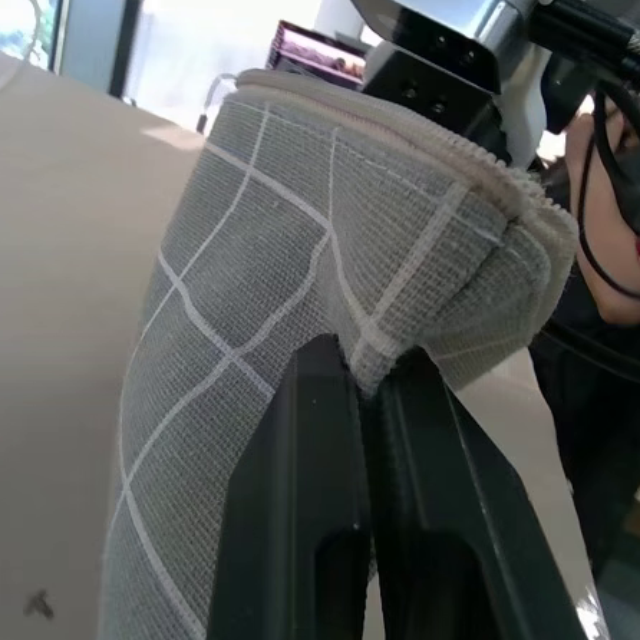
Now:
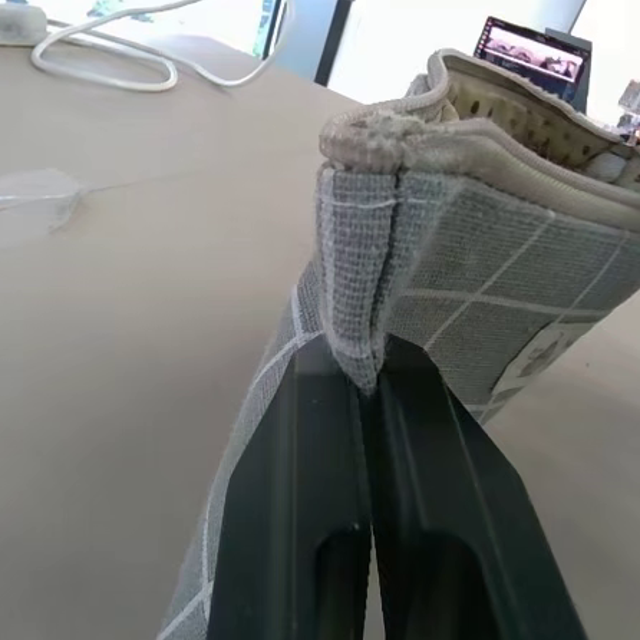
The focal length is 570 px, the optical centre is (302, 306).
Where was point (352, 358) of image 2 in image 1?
moved
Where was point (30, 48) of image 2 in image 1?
out of view
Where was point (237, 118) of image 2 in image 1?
out of view
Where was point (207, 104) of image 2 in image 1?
out of view
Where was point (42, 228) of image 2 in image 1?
out of view
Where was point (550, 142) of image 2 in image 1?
hidden
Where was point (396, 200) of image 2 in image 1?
moved
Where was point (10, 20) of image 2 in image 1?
out of view
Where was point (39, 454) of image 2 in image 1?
out of view
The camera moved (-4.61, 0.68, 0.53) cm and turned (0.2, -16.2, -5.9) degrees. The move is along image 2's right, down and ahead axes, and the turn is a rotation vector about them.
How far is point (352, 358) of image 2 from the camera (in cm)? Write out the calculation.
In image 1: it moved, so can't triangulate
Depth by eye ≈ 7.3 cm
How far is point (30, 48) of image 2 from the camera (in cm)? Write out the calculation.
In image 1: out of view, so can't triangulate
Depth by eye ≈ 49.9 cm
